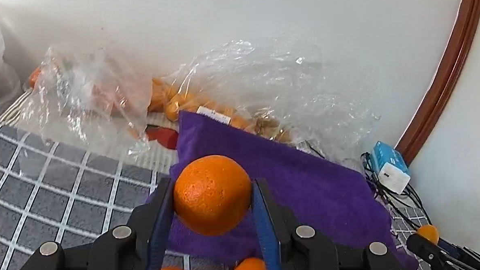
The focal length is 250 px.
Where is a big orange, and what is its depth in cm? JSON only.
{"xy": [213, 188], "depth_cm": 10.3}
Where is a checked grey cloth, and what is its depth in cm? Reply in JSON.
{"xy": [9, 191], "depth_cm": 18.9}
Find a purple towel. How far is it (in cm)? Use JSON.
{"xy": [328, 197], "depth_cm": 37.7}
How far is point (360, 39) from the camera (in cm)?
47.2
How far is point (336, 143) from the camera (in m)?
0.51
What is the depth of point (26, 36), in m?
0.41
